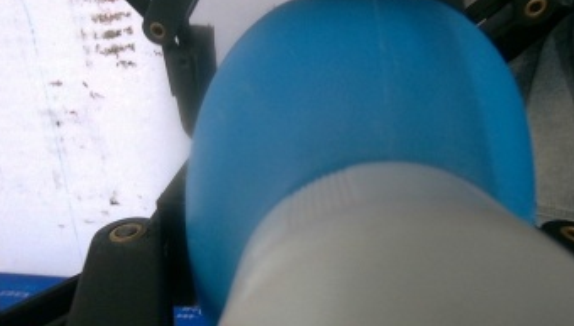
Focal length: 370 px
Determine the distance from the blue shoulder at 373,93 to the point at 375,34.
0.015 m
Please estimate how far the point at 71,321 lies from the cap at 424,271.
0.062 m
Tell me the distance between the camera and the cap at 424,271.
0.056 m
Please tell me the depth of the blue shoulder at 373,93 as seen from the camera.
0.080 m
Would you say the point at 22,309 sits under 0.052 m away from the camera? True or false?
false
